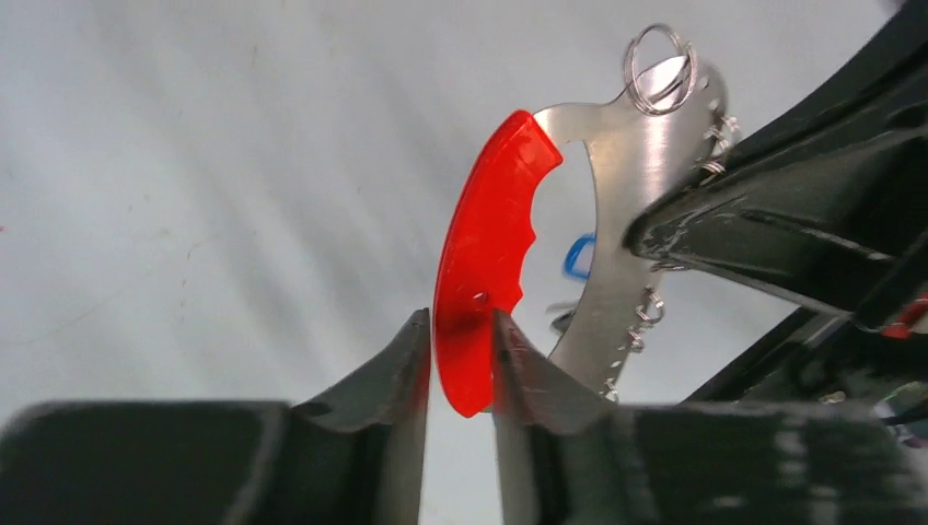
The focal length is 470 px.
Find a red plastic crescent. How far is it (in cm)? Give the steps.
Location: (480, 273)
Edges: (443, 248), (521, 271)
Apparent span = sqrt((521 - 443)^2 + (271 - 248)^2) = 81 px
True span: about 2.6 cm
Distance from the camera = focal length * true span / apparent span = 470 * 2.6 / 81 = 15.1 cm
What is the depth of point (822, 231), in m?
0.157
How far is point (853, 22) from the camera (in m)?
0.504
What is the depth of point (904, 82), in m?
0.140
